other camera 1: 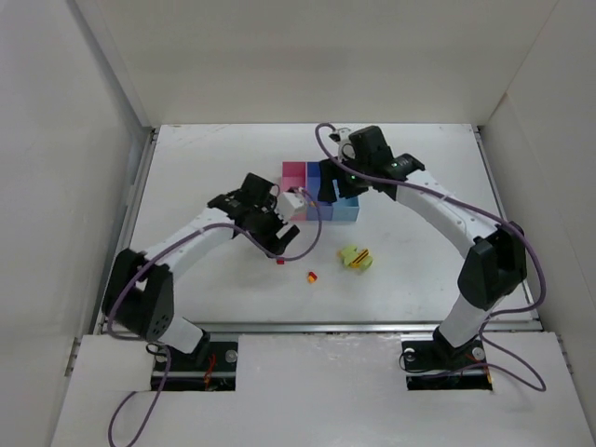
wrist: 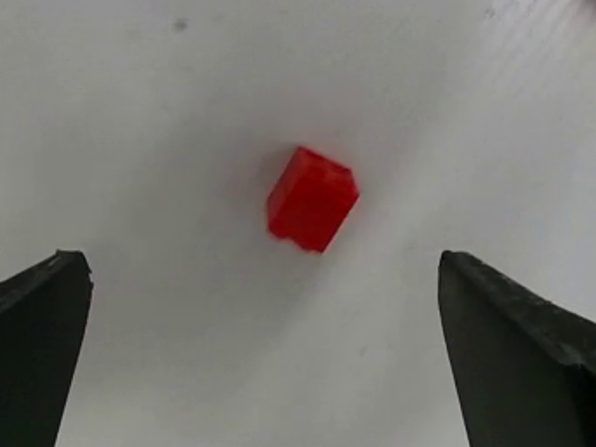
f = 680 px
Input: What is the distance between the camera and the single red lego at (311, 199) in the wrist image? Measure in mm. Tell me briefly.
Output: The single red lego at (311, 199) in the wrist image sits about 170 millimeters away.
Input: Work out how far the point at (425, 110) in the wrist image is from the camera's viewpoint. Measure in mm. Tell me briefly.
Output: Around 175 millimeters.
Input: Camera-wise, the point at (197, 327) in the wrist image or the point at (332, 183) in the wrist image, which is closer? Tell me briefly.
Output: Closer: the point at (332, 183) in the wrist image
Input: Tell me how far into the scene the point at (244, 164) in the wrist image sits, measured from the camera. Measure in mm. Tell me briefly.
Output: 179 millimeters or so.
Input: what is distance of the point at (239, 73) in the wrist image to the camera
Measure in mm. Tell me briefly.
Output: Somewhere near 167 millimeters.
